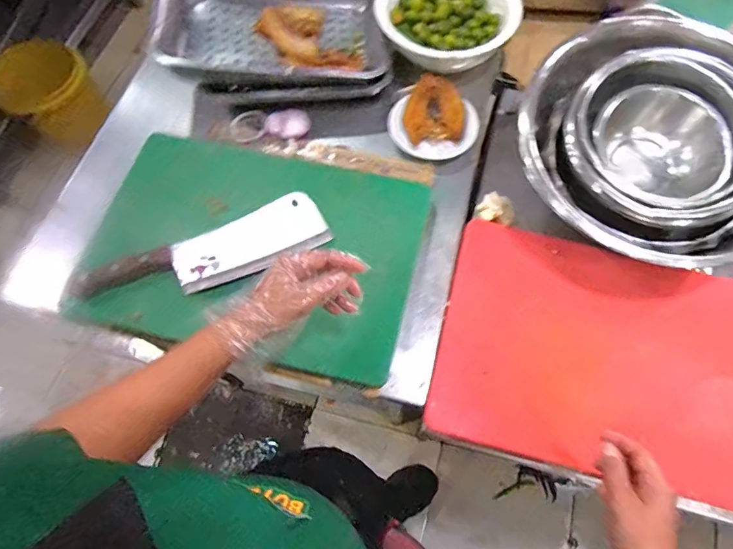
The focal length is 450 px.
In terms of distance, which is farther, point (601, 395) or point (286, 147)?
point (286, 147)

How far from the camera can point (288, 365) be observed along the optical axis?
570 millimetres

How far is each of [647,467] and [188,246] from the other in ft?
1.935

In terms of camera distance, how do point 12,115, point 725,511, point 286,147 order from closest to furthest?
point 725,511 < point 286,147 < point 12,115

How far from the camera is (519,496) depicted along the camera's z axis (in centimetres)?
129.0

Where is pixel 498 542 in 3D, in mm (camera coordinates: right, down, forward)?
(381, 770, 1270)

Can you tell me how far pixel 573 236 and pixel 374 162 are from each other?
323 mm

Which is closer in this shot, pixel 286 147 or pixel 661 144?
pixel 661 144

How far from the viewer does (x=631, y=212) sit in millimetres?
614

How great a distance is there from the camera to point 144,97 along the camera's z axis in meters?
0.780

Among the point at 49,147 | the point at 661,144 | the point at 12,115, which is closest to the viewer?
the point at 661,144

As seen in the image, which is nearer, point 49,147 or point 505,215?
point 505,215

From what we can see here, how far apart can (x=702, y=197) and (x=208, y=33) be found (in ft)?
2.681

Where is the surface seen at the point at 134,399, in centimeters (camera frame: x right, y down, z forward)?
(-20.0, 10.8, 41.0)

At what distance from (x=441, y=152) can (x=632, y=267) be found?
0.328m

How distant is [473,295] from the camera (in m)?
0.617

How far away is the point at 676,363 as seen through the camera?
570mm

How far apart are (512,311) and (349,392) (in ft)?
2.904

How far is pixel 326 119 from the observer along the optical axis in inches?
30.58

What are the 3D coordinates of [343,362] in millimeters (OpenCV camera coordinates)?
(-27, 110, 573)

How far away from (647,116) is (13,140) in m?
2.145

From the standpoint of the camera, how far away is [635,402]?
563mm

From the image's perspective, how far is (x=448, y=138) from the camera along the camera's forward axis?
27.90 inches
